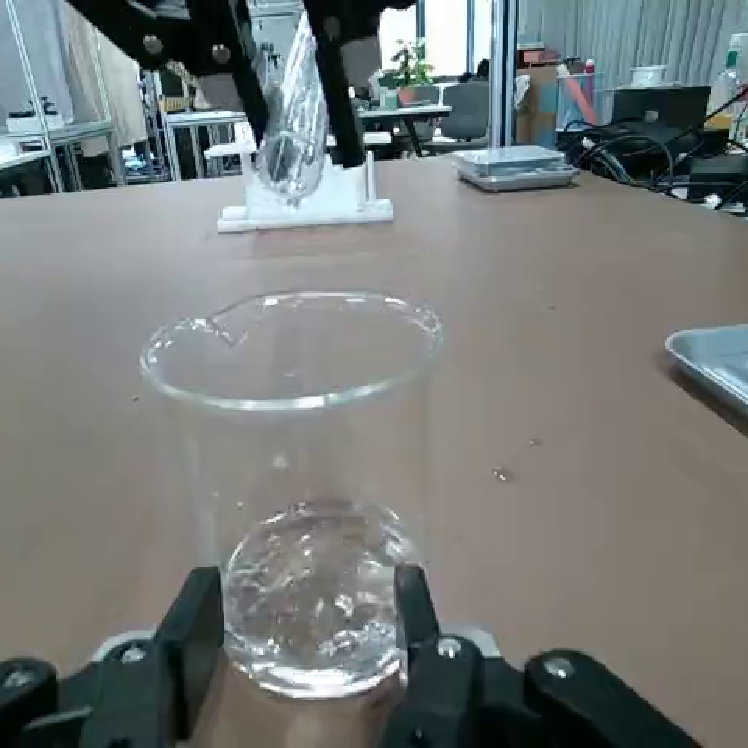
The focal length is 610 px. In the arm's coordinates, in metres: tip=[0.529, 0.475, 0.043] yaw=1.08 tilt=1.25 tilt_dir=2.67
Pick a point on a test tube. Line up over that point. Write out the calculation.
Test tube: pixel (292, 148)
Spot straight below the gripper: (321, 668)
Error right in the picture ~ -0.011 m
Error up in the picture ~ 0.194 m
Picture right, in the arm's axes = (cos(yaw), sin(yaw)) = (cos(1.08), sin(1.08)) = (0.471, 0.882)
Picture up, in the arm's axes = (-sin(yaw), cos(yaw)) = (-0.882, 0.471)
Move = error right * picture right + error up * picture up = -0.011 * (0.471, 0.882) + 0.194 * (-0.882, 0.471) = (-0.176, 0.082) m
Goal = tip + move = (0.529, 0.475) + (-0.176, 0.082) = (0.353, 0.557) m
Length of the move = sqrt((-0.176)**2 + 0.082**2) = 0.194 m
Lined up to begin with (within 0.02 m)? 0.194 >= 0.02, so no
